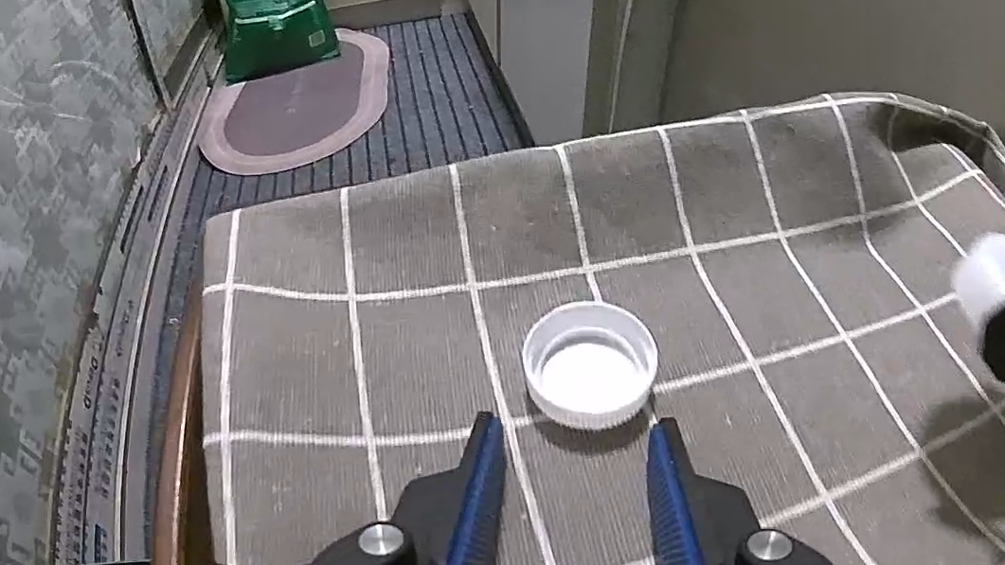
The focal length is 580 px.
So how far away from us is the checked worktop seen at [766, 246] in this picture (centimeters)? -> 17.5 cm
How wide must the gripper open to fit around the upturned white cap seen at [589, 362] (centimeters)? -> 3.3 cm
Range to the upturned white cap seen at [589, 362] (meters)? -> 0.142 m
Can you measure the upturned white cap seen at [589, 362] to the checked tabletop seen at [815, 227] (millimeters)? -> 93 mm
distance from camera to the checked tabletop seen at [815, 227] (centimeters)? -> 18.0 cm
